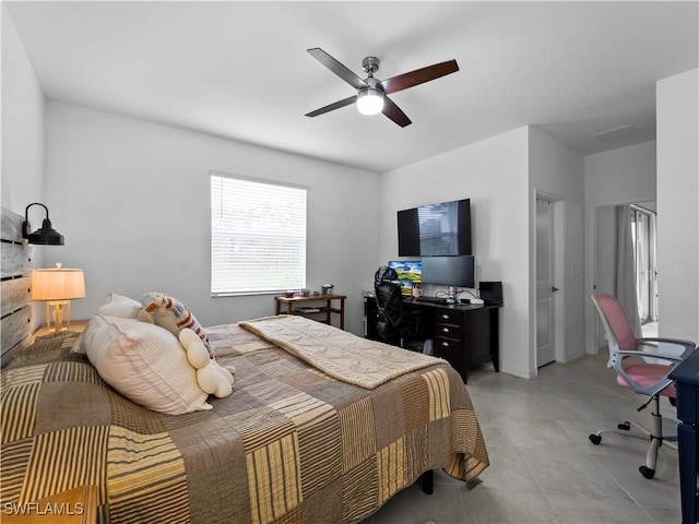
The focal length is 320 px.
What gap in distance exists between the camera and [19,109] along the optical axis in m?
2.10

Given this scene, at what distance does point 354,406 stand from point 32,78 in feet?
11.0

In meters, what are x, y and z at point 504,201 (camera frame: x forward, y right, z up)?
(3.77, 1.81, 0.71)

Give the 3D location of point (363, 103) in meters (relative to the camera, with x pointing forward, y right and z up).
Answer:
(2.23, 0.09, 1.10)

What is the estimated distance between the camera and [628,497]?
1756mm

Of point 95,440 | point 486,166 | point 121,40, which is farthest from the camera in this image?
point 486,166

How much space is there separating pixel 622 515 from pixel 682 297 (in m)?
1.92

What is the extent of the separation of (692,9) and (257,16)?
260 centimetres

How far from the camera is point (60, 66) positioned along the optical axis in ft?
8.04

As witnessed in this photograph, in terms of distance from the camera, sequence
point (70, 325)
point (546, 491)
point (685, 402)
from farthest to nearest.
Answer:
point (70, 325)
point (546, 491)
point (685, 402)

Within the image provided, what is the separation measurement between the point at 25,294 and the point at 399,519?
2.53 m

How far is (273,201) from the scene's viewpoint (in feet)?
14.1

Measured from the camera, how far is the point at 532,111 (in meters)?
3.20

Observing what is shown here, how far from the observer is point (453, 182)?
4.32m

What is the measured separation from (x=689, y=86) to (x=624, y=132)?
1203 mm

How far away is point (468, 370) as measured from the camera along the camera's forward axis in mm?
3473

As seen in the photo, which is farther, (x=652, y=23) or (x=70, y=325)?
(x=70, y=325)

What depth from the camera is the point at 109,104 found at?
3.02 m

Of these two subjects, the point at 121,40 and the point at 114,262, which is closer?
the point at 121,40

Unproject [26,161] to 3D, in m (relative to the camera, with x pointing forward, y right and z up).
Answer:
(2.30, -2.31, 0.72)

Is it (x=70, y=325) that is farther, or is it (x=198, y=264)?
(x=198, y=264)

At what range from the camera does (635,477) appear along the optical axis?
1.92m

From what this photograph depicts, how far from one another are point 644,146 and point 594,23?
9.49 ft
